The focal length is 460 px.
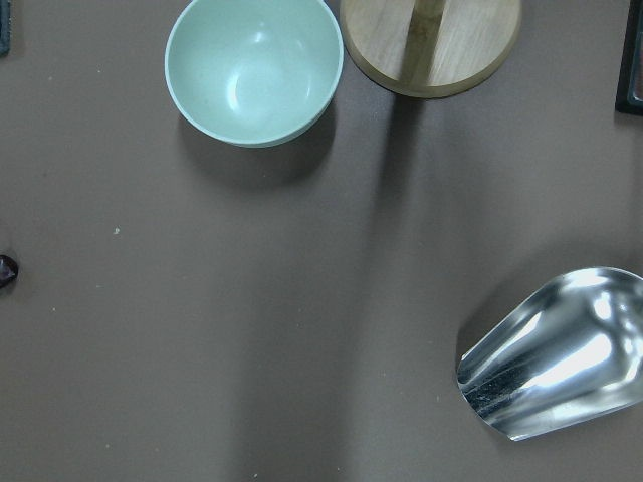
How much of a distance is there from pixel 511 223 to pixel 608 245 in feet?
0.242

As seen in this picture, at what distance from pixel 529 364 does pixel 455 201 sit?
133 mm

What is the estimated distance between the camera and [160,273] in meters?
0.386

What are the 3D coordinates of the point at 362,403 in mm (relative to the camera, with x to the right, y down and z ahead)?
(30, 126, 359)

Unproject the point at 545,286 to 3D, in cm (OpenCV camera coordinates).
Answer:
(15.7, 3.3, 32.8)

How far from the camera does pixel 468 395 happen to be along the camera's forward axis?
1.134ft

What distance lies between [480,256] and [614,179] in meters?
0.120

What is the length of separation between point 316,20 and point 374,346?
10.07 inches

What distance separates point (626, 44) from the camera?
0.373 meters

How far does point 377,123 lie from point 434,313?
162mm

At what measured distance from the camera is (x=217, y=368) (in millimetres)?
372

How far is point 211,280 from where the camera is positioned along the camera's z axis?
381 millimetres

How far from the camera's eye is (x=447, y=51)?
14.81 inches

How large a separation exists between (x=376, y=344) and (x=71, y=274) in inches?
10.28

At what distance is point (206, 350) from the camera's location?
0.374 meters

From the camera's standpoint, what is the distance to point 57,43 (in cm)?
42.2

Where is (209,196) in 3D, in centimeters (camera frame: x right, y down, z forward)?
(-9.5, -3.6, 39.0)

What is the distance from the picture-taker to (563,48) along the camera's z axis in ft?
1.242
